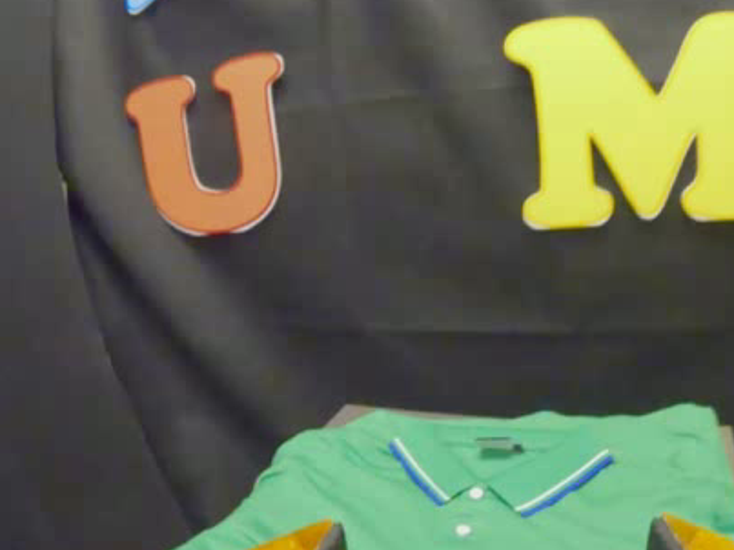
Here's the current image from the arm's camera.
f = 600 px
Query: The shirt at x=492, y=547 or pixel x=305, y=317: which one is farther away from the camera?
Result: pixel x=305, y=317
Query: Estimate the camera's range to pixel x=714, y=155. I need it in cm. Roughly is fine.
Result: around 70 cm
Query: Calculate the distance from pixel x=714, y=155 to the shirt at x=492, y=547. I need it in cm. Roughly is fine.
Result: around 66 cm
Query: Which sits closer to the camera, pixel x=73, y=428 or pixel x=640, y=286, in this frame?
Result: pixel x=640, y=286
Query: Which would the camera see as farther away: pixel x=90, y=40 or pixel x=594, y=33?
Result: pixel x=90, y=40
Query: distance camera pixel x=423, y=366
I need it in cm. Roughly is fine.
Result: around 101 cm
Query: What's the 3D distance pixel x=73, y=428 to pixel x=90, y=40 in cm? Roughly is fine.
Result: around 85 cm
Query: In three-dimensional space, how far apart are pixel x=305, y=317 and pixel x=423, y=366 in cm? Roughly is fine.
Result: around 24 cm
